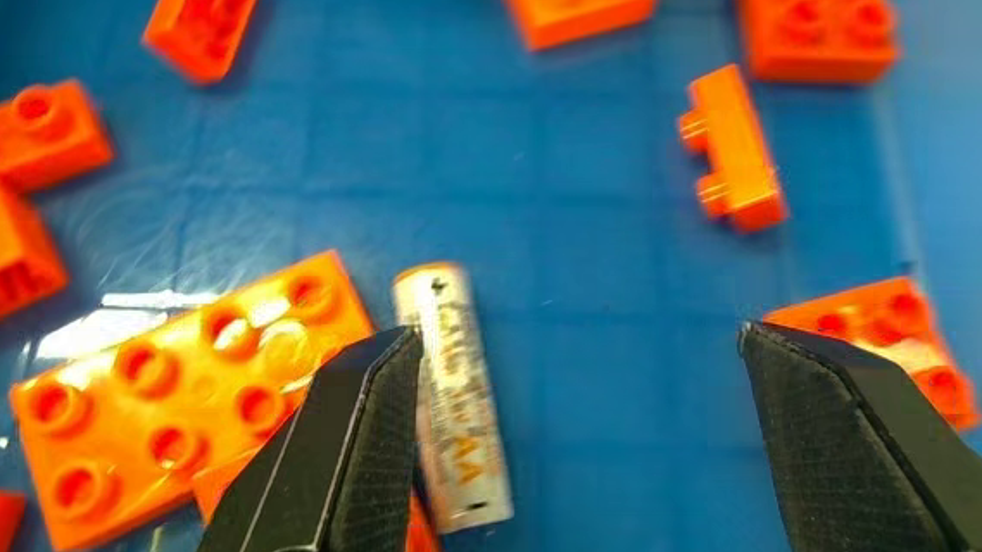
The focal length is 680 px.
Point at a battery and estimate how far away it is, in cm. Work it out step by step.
Position in the image: (451, 395)
Edge pixels: (427, 265), (475, 526)
Size in pixels = √((475 − 427)² + (526 − 265)²) = 265 px
True size ≈ 5.0 cm
Depth = focal length × true size ÷ size in pixels = 680 × 5.0 ÷ 265 = 12.8 cm
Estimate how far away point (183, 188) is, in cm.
14.7
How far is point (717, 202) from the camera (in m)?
0.14
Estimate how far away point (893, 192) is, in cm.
15.4
